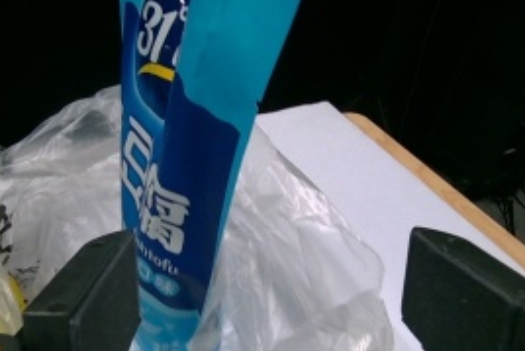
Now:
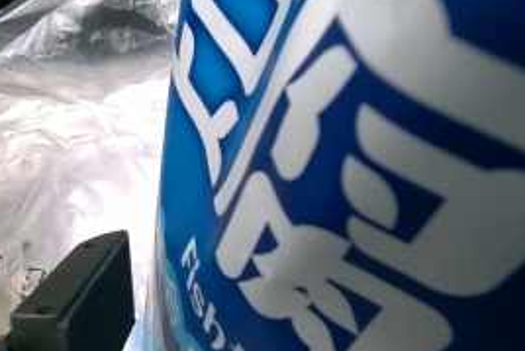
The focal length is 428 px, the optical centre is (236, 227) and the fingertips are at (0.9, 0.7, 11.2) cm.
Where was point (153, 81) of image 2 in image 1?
[109, 158]
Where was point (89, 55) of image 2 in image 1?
[76, 152]
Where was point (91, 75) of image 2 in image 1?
[76, 161]
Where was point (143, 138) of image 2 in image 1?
[103, 187]
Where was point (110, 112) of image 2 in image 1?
[85, 177]
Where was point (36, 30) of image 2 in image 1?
[49, 144]
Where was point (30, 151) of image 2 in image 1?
[38, 205]
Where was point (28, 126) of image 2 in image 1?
[36, 191]
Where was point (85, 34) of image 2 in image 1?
[73, 142]
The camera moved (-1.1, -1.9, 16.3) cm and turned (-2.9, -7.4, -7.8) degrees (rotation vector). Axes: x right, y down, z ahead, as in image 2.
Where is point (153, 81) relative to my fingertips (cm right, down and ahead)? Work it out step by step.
Match in image 1: (109, 158)
Lens distortion: small
With the camera's turn undone = (109, 158) rotated by (2.9, 7.4, 7.8) degrees = (178, 125)
Disparity in y = 125 − 81 = 44 px
Pixels from centre = 125 − 227 = -102 px
Depth = (focal length × move down − pixels from centre × move ahead) / disparity = (428 × (-1.9) − (-102) × 16.3) / 44 = (-813.2 − (-1662.6)) / 44 = 849.4 / 44 = 19.3 cm
Right of the camera = (x − centre x) × depth / focal length = (153 − 236) × 19.3 / 428 = -3.7 cm
Down from the camera = (y − centre y) × depth / focal length = (81 − 227) × 19.3 / 428 = -6.6 cm
From the fingertips = (right, down, depth) − fingertips = (-3.7, -6.6, 19.3) − (0.9, 0.7, 11.2) = (-4.6, -7.3, 8.1) cm
Would closing now pinch that exact spot? no
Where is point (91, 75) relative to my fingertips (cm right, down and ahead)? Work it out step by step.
Match in image 1: (76, 161)
Lens distortion: small
With the camera's turn undone = (76, 161) rotated by (2.9, 7.4, 7.8) degrees = (146, 125)
Disparity in x = 146 − 91 = 55 px
Pixels from centre = 146 − 236 = -90 px
Depth = (focal length × move right − pixels from centre × move ahead) / disparity = (428 × (-1.1) − (-90) × 16.3) / 55 = (-470.8 − (-1467)) / 55 = 996.2 / 55 = 18.1 cm
Right of the camera = (x − centre x) × depth / focal length = (91 − 236) × 18.1 / 428 = -6.1 cm
Down from the camera = (y − centre y) × depth / focal length = (75 − 227) × 18.1 / 428 = -6.4 cm
From the fingertips = (right, down, depth) − fingertips = (-6.1, -6.4, 18.1) − (0.9, 0.7, 11.2) = (-7.0, -7.1, 6.9) cm
Would closing now pinch that exact spot? no
